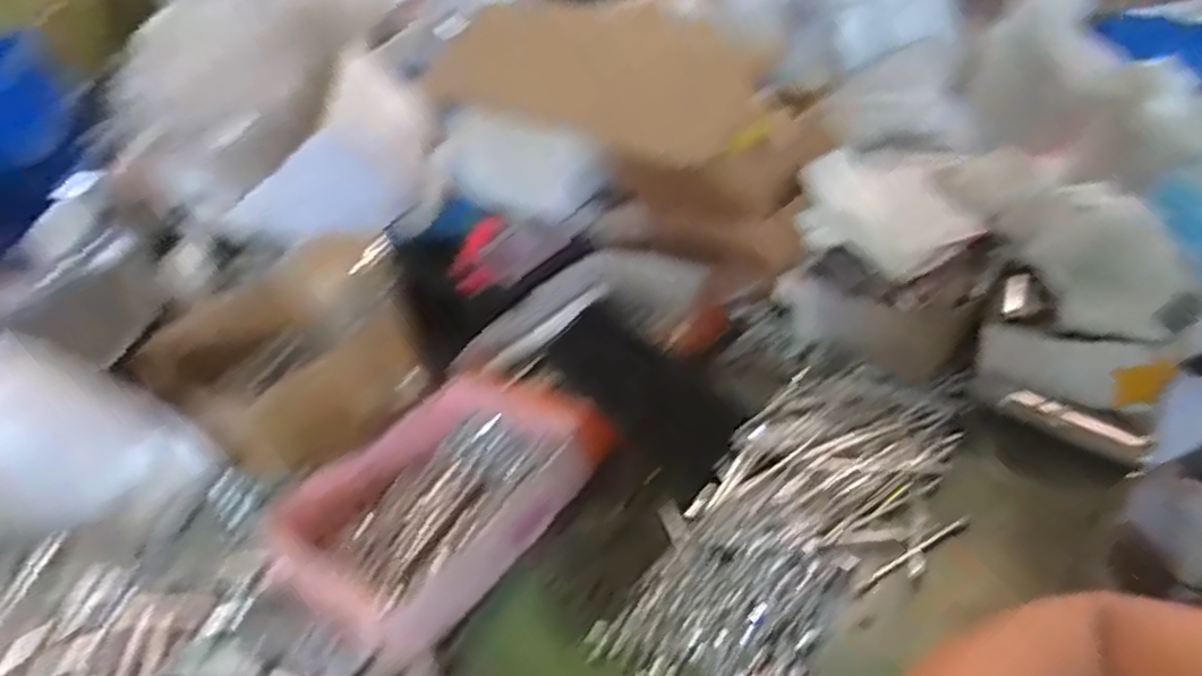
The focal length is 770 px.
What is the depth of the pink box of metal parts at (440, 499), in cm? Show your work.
Edge pixels: (322, 614), (551, 388)
Actual size ≈ 22.3 cm
Size in pixels = sqrt((551 - 322)^2 + (614 - 388)^2) = 322 px
Depth = focal length * actual size / size in pixels = 770 * 22.3 / 322 = 53.3 cm
